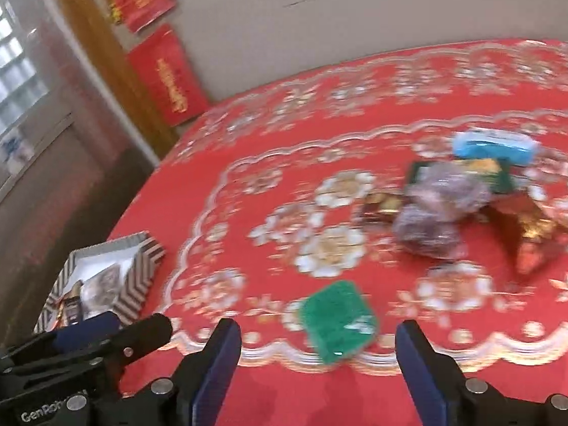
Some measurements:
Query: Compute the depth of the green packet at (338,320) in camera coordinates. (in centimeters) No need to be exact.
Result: Roughly 20 centimeters
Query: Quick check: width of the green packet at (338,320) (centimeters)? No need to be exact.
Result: Roughly 5 centimeters
